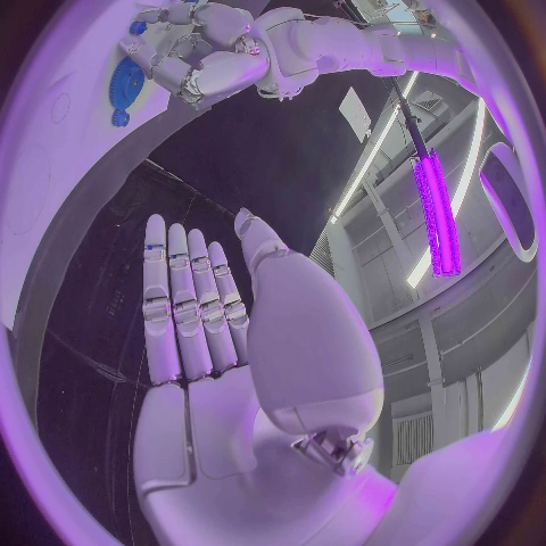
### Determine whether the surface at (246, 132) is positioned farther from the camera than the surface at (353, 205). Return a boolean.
False

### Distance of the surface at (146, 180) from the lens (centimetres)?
59.5 centimeters.

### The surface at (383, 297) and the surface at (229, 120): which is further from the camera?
The surface at (383, 297).

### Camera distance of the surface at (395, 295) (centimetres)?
202.7 centimeters.

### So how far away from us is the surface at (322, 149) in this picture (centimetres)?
84.9 centimeters.

